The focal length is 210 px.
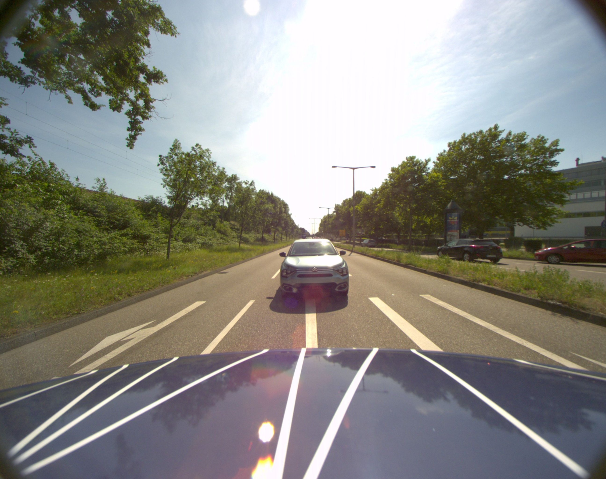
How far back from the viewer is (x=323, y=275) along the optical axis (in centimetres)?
489

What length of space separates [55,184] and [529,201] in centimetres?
4362

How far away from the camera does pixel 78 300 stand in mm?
5327

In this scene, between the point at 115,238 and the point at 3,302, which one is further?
the point at 115,238

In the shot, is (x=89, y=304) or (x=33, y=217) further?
(x=33, y=217)

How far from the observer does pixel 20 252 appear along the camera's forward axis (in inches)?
331

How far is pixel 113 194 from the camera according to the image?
56.2ft

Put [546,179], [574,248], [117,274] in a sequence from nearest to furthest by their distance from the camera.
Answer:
[117,274] < [574,248] < [546,179]

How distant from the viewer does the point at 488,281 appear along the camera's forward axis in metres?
6.17

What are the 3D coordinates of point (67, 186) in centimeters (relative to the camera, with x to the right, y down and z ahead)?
(-1462, -342, 1314)

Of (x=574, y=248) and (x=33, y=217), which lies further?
(x=574, y=248)

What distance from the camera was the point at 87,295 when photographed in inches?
240

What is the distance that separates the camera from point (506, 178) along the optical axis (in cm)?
2405

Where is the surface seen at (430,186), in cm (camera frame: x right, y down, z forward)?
(1726, -754, 2917)

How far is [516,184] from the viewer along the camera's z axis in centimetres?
2567

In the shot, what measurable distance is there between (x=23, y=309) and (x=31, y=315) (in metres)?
0.73

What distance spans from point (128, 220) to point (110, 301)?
13.6 metres

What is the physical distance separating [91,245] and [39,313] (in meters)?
8.43

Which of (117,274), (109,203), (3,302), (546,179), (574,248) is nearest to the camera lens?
(3,302)

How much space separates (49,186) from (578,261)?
29.5 metres

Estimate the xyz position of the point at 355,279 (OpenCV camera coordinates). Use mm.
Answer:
(1999, 1480, 8372)

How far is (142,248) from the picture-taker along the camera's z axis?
14.6m

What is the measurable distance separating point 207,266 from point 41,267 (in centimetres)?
623
